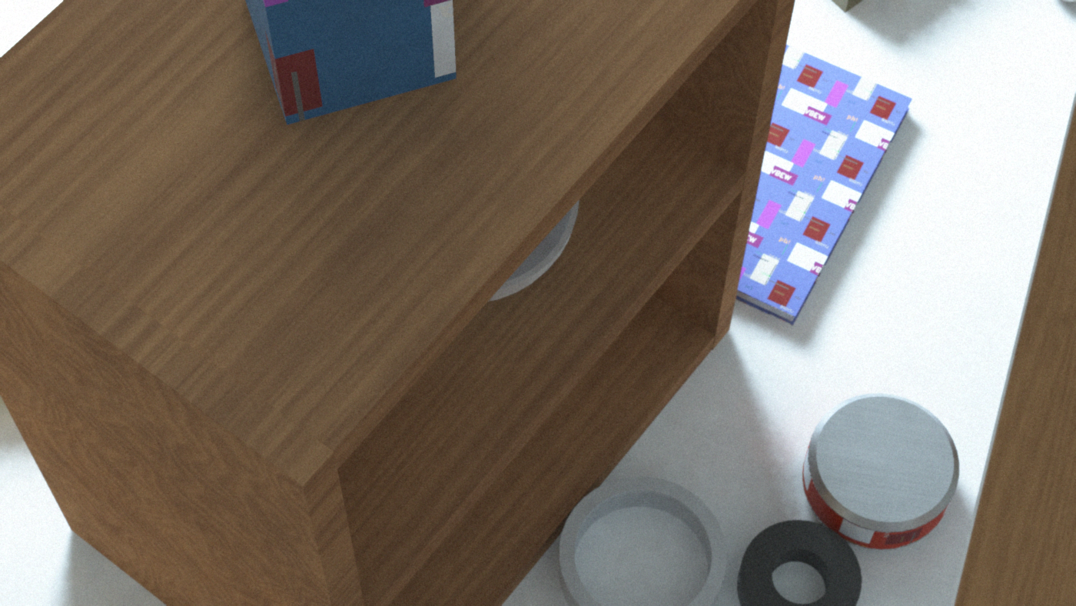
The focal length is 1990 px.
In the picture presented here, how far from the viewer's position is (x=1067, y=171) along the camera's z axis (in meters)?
2.144

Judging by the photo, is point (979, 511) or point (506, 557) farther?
point (979, 511)

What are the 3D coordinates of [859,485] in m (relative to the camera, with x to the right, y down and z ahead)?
(0.179, 0.101, 1.106)

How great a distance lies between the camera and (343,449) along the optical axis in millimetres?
747

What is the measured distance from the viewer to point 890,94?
1.259 meters

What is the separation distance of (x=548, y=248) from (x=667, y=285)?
20.6cm

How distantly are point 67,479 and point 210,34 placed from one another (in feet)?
0.982

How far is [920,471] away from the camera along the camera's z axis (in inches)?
43.71

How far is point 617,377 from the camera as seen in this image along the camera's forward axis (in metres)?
1.156

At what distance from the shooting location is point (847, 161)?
1235 millimetres

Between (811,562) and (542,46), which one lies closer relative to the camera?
(542,46)

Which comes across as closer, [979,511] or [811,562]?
[811,562]

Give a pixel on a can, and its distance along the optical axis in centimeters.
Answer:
[880, 471], 111.0 centimeters

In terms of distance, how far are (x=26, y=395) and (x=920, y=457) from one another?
49.1 centimetres

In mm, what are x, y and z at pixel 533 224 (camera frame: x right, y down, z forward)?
(-2, -31, 786)

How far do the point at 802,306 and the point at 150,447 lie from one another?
482 mm

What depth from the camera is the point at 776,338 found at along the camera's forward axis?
3.901 ft

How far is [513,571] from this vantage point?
3.604 feet
